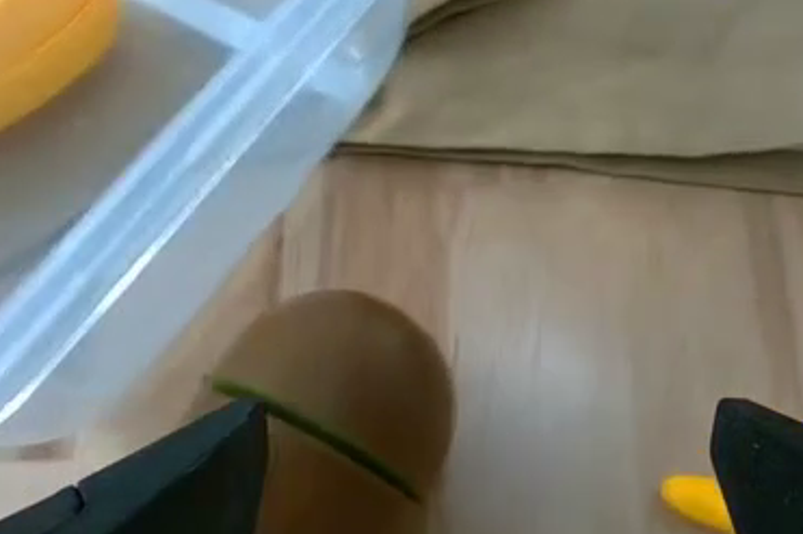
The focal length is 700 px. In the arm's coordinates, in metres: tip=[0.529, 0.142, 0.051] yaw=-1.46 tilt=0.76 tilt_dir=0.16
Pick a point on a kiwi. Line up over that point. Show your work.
Kiwi: pixel (340, 437)
Going straight down, the gripper lands at: (498, 494)
Offset right in the picture ≈ -0.028 m
Offset up in the picture ≈ 0.002 m
Picture right, in the arm's axes = (cos(yaw), sin(yaw)) = (cos(-1.46), sin(-1.46)) = (0.111, -0.994)
Picture up, in the arm's axes = (-sin(yaw), cos(yaw)) = (0.994, 0.111)
Move = offset right · picture right + offset up · picture up = -0.028 · (0.111, -0.994) + 0.002 · (0.994, 0.111) = (-0.001, 0.028) m
New position = tip + move = (0.529, 0.142) + (-0.001, 0.028) = (0.528, 0.170) m
Distance to move = √((-0.001)² + 0.028²) = 0.028 m
Lined up before the move (within 0.02 m)? 0.028 ≥ 0.02, so no
